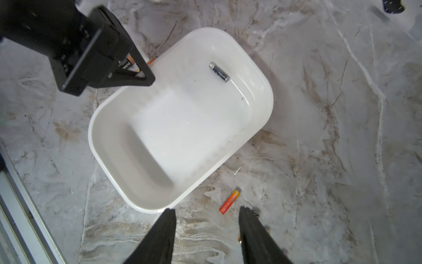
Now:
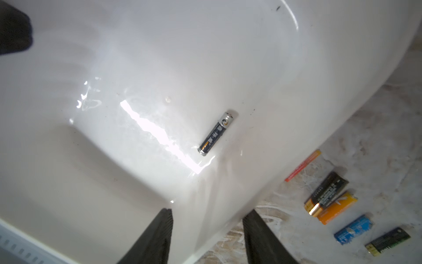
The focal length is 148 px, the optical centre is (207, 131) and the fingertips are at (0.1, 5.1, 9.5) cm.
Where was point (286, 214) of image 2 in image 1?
[227, 247]
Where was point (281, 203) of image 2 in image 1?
[223, 236]
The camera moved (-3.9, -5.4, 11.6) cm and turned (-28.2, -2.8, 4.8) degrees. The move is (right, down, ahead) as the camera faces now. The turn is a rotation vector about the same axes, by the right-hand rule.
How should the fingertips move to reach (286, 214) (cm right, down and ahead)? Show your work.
In image 1: (227, 247)
Lens distortion: small
Without the rotation = (227, 247) rotated by (28.2, 2.8, -4.8) degrees = (235, 155)
Parallax in y = 155 − 214 = -59 px
Pixels from centre = 155 − 131 = 24 px
Depth = (focal length × move down − pixels from centre × move ahead) ÷ parallax = (148 × (-5.4) − 24 × 11.6) ÷ (-59) = (-799.2 − 278.4) ÷ (-59) = -1077.6 ÷ (-59) = 18.3 cm
Right of the camera ≈ 9.7 cm
Down from the camera ≈ 9.6 cm
Offset = (right, down, depth) − fingertips = (9.7, 9.6, 18.3) − (0.1, 5.1, 9.5) = (9.6, 4.5, 8.8) cm
Would closing now pinch that exact spot? no
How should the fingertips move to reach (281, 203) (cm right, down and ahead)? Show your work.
In image 1: (223, 236)
Lens distortion: small
Without the rotation = (223, 236) rotated by (28.2, 2.8, -4.8) degrees = (231, 148)
Parallax in y = 148 − 203 = -55 px
Pixels from centre = 148 − 131 = 17 px
Depth = (focal length × move down − pixels from centre × move ahead) ÷ parallax = (148 × (-5.4) − 17 × 11.6) ÷ (-55) = (-799.2 − 197.2) ÷ (-55) = -996.4 ÷ (-55) = 18.1 cm
Right of the camera ≈ 9.1 cm
Down from the camera ≈ 8.2 cm
Offset = (right, down, depth) − fingertips = (9.1, 8.2, 18.1) − (0.1, 5.1, 9.5) = (9.0, 3.1, 8.6) cm
Would closing now pinch that exact spot? no
